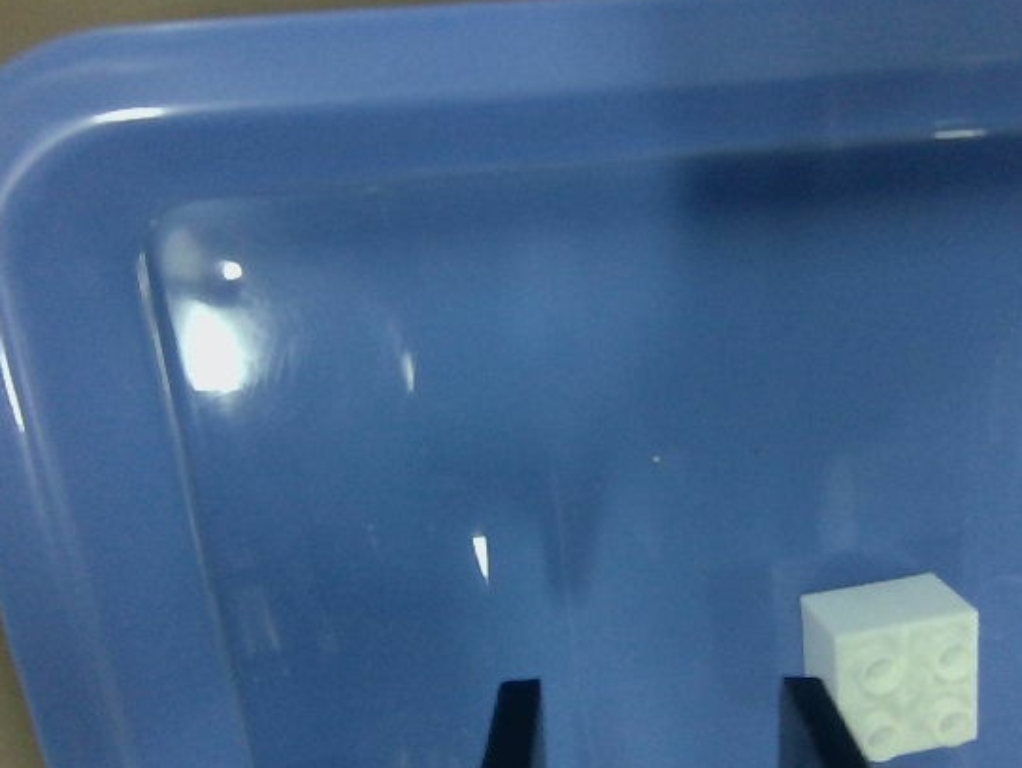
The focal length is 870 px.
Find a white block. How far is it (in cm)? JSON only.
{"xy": [892, 648], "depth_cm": 18.0}
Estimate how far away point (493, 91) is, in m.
0.135
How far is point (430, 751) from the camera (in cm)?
19.3
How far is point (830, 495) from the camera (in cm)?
19.2
